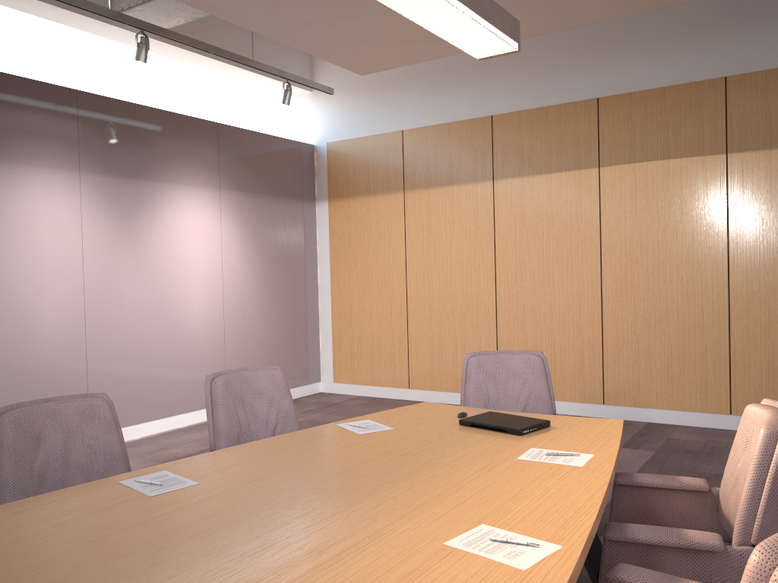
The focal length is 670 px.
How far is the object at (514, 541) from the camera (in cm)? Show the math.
Edges: (489, 538), (540, 545)
True size ~ 12.5 cm
Apparent size = sqrt((540 - 489)**2 + (545 - 538)**2) = 51 px
Depth = focal length * true size / apparent size = 670 * 12.5 / 51 = 164.2 cm
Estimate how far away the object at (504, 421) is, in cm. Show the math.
Edges: (459, 421), (550, 422)
True size ~ 39.3 cm
Apparent size = sqrt((550 - 459)**2 + (422 - 421)**2) = 91 px
Depth = focal length * true size / apparent size = 670 * 39.3 / 91 = 289.4 cm
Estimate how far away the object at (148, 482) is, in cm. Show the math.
Edges: (134, 479), (162, 484)
True size ~ 9.3 cm
Apparent size = sqrt((162 - 134)**2 + (484 - 479)**2) = 28 px
Depth = focal length * true size / apparent size = 670 * 9.3 / 28 = 222.5 cm
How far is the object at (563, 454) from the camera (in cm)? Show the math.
Edges: (545, 453), (581, 454)
True size ~ 12.9 cm
Apparent size = sqrt((581 - 545)**2 + (454 - 453)**2) = 36 px
Depth = focal length * true size / apparent size = 670 * 12.9 / 36 = 240.1 cm
